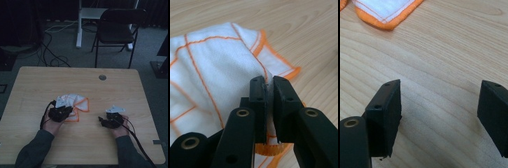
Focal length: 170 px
> how far away is the table at (491, 39) from the point at (402, 126)
4.2 inches.
> The table at (491, 39) — depth?
5.8 inches.
> Depth reading at the point at (402, 126)?
4.3 inches.
> I'd like to know the distance between the point at (435, 85) and the point at (415, 108).
0.9 inches.
> From the camera's point of view, is the point at (415, 108) or the point at (391, 46) farther away?
The point at (391, 46).
